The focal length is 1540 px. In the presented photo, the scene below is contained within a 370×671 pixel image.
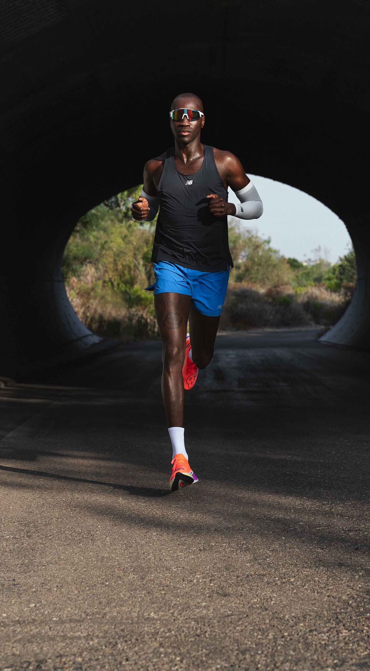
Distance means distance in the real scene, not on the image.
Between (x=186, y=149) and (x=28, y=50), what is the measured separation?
8216 mm

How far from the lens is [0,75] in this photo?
18609 millimetres

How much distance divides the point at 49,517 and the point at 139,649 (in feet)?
11.1

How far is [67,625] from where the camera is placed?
537 cm

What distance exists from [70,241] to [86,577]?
65838 millimetres

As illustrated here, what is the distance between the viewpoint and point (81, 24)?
59.0 ft

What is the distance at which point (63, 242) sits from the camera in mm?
37781

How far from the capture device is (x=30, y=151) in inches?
977

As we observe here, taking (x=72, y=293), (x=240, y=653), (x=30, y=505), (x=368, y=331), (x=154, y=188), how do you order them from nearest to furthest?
(x=240, y=653) < (x=30, y=505) < (x=154, y=188) < (x=368, y=331) < (x=72, y=293)

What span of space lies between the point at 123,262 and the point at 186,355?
6459 centimetres

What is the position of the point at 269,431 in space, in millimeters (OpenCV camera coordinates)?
(779, 891, 14195)

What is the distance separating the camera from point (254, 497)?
29.7 ft

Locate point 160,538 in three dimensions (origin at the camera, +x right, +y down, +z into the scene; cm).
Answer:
(-12, 98, 744)

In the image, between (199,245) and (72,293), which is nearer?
(199,245)

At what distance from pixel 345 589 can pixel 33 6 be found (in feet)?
37.5

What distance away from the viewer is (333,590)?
595 centimetres

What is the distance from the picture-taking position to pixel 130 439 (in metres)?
13.5

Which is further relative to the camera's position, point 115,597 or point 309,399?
point 309,399

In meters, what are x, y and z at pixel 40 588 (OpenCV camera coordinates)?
(-0.58, 1.01, 6.15)

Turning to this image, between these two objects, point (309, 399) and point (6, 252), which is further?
point (6, 252)

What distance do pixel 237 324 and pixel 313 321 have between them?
844 centimetres

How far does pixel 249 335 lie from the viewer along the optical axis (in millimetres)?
54625

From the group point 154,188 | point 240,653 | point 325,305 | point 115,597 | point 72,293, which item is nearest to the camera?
point 240,653
